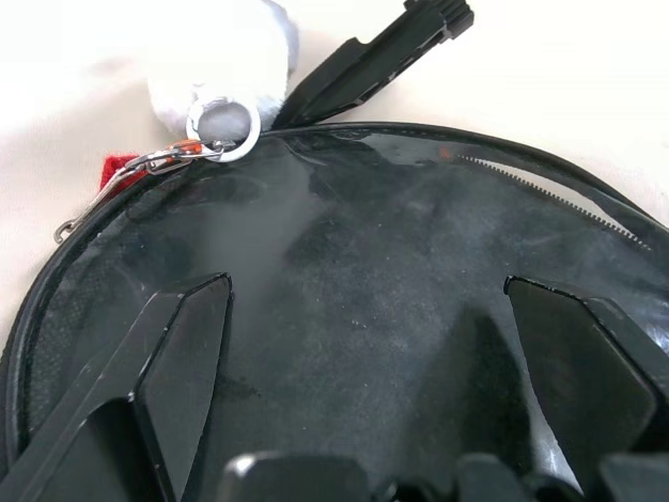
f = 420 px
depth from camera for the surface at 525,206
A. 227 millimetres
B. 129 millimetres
B.

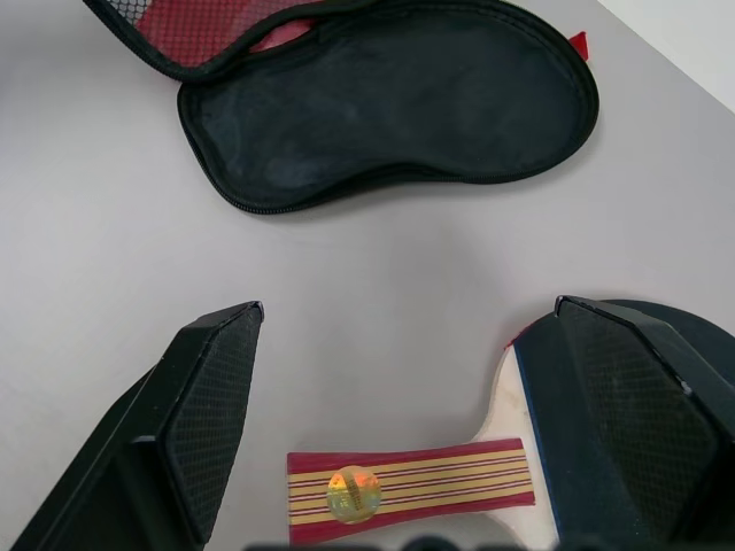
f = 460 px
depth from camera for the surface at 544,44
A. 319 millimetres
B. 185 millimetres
A.

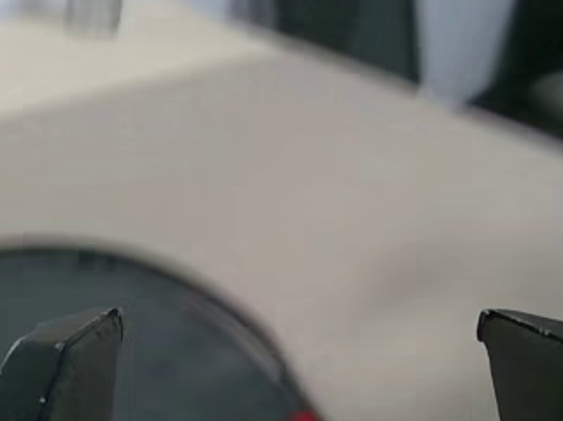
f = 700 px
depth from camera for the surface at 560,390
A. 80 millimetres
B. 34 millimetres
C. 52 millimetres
A.

